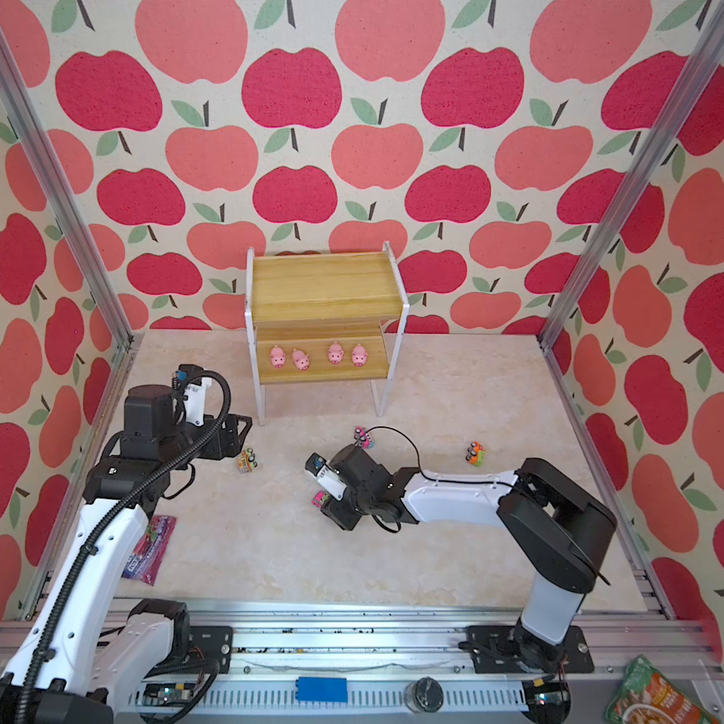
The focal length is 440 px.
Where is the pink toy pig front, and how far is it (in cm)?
(359, 354), 95.0 cm
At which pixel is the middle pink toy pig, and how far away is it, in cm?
(301, 360), 93.6 cm
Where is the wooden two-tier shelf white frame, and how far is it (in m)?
(313, 317), 0.802 m
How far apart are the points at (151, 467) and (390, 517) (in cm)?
36.5
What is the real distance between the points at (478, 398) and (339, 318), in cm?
49.6
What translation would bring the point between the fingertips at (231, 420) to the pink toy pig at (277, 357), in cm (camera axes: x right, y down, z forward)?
6.8, -11.9, 17.2
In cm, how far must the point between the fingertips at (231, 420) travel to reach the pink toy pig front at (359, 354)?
32.7
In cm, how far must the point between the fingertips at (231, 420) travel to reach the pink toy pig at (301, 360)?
23.2
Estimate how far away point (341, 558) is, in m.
0.859
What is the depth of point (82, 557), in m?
0.452
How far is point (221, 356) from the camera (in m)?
1.194
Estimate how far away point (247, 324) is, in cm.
79.0
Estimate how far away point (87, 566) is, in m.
0.449
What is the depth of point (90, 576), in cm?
44.6
